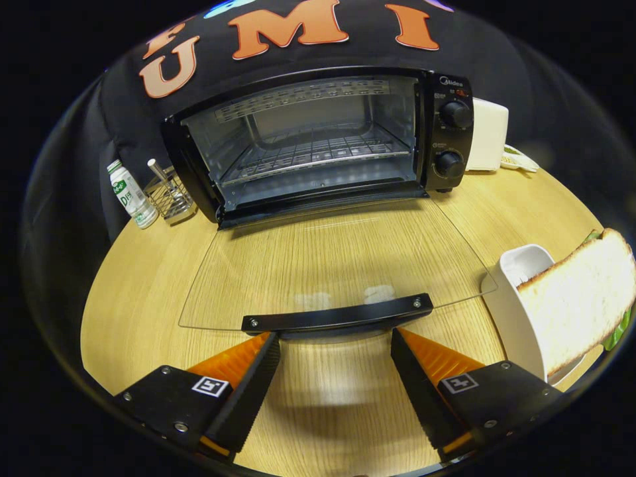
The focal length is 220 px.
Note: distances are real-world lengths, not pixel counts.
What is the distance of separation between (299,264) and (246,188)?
0.15 metres

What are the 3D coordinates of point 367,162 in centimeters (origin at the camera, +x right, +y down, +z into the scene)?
(6.7, -12.2, 28.0)

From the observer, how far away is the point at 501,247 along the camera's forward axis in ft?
0.60

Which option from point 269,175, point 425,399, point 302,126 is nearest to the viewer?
point 425,399

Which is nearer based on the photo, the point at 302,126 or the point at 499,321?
the point at 499,321

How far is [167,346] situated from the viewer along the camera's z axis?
158mm

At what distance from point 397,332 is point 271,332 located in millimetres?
88

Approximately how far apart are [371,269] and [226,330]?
150mm

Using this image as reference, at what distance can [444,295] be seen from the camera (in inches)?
6.32

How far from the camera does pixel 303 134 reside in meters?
0.37

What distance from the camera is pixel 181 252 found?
0.26m

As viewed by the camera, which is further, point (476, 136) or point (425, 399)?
point (476, 136)

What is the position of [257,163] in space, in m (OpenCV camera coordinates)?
(-0.093, -0.130, 0.305)

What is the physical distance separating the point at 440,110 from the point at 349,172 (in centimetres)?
14.7

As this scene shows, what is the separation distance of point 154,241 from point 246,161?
22.5 centimetres

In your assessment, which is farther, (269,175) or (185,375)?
(269,175)

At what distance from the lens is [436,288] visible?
0.17 m

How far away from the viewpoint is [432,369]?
77 mm

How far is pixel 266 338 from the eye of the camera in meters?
0.13

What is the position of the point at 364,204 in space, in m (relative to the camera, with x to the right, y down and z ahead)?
(0.051, -0.044, 0.235)

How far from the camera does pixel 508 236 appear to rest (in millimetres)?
190

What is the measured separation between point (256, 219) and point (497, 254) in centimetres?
27.6

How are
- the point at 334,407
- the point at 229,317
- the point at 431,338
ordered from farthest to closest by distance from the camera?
the point at 229,317 → the point at 431,338 → the point at 334,407
